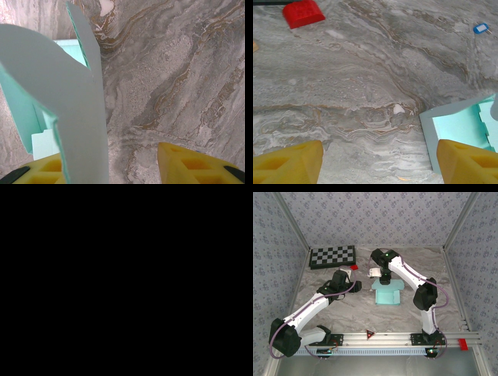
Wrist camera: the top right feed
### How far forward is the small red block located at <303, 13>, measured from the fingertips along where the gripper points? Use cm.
About 21.2 centimeters, forward only.

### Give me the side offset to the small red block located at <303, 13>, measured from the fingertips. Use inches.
From here, 5.1 inches to the left.

